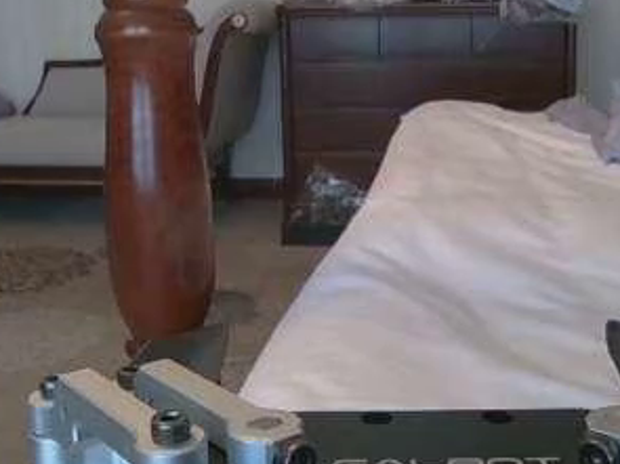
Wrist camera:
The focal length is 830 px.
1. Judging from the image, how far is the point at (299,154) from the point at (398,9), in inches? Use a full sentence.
The distance from the point at (299,154) to the point at (398,9) is 27.6 inches.
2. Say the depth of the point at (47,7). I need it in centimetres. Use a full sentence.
The camera sees the point at (47,7) at a depth of 387.5 centimetres.
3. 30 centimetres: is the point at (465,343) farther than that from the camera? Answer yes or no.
yes
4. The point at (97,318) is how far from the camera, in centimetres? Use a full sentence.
The point at (97,318) sits 243.1 centimetres from the camera.
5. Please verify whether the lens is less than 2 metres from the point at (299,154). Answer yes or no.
no
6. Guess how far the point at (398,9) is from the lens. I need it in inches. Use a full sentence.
In this image, the depth of the point at (398,9) is roughly 123.6 inches.
